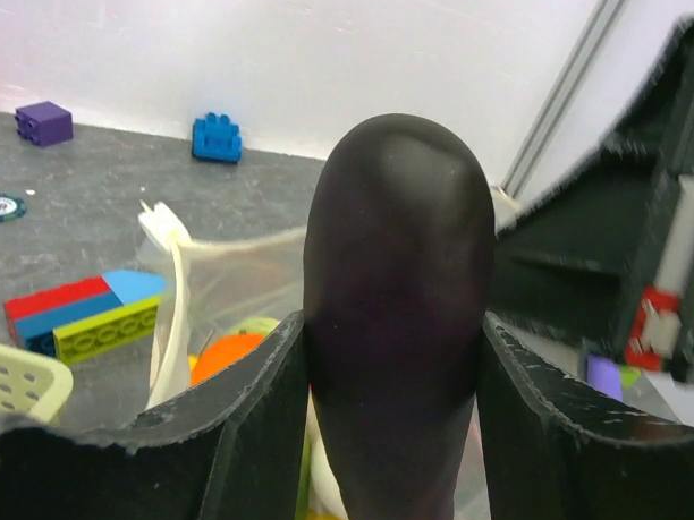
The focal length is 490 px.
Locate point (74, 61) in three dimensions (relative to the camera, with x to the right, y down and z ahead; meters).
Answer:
(-0.313, -0.230, 0.606)

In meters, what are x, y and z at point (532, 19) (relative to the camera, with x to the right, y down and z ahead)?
(0.265, -0.343, 0.673)

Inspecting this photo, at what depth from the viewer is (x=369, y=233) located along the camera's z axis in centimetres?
10.9

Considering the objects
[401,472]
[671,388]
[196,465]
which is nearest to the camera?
[196,465]

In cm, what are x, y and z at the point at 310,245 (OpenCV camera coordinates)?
(-0.9, -0.4, 12.6)

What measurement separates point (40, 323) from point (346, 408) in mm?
313

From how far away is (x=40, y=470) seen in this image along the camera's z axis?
39 mm

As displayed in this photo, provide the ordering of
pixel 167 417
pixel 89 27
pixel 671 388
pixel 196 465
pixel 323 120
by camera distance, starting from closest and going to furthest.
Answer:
pixel 196 465, pixel 167 417, pixel 671 388, pixel 89 27, pixel 323 120

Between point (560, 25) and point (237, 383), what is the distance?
0.771m

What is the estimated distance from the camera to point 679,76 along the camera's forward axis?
0.129 metres

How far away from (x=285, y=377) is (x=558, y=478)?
0.056 meters

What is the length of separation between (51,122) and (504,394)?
0.601 meters

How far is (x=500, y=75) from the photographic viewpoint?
719 mm

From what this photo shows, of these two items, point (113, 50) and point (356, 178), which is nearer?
point (356, 178)

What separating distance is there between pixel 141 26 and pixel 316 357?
0.597 m

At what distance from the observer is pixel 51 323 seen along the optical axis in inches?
14.24

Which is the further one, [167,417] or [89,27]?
[89,27]

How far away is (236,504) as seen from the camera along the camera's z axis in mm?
70

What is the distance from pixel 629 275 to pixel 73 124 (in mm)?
655

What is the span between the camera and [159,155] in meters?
0.616

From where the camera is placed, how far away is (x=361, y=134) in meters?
0.112

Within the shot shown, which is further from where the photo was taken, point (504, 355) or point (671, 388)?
point (671, 388)

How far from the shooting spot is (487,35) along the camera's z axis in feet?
2.217
